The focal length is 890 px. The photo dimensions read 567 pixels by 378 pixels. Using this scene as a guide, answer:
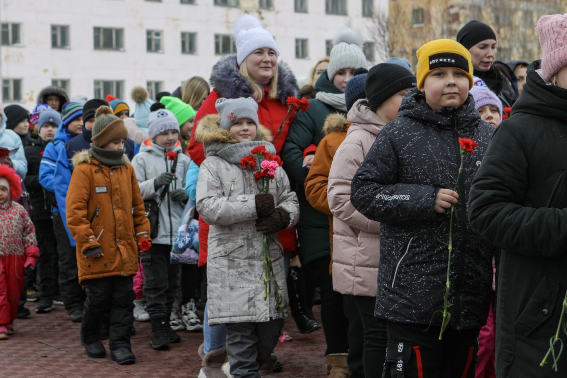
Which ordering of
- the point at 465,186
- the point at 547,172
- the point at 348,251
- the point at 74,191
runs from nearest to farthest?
1. the point at 547,172
2. the point at 465,186
3. the point at 348,251
4. the point at 74,191

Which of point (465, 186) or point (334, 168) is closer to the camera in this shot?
point (465, 186)

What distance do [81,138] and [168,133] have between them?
42.4 inches

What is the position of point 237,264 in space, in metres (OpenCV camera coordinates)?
(-0.29, 0.47, 5.55)

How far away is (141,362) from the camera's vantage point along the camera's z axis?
23.0ft

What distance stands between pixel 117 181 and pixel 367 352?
321 cm

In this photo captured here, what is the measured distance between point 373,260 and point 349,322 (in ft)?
2.43

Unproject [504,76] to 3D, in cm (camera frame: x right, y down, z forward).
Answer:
(178, -91, 730)

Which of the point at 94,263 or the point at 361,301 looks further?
the point at 94,263

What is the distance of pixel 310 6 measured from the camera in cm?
5446

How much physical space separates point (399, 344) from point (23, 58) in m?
43.4

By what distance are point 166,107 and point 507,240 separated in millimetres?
6305

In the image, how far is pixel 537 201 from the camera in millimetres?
3500

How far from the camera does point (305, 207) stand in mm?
6223

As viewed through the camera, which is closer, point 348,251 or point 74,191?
point 348,251

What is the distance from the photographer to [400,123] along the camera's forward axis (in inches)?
170

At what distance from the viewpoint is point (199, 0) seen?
50216 millimetres

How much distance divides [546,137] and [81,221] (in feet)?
14.4

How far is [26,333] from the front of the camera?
27.3ft

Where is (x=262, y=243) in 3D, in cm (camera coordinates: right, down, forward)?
(-13, 34, 563)

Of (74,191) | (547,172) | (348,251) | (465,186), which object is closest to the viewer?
(547,172)

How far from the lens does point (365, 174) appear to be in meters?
4.33

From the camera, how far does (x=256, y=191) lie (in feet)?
18.7
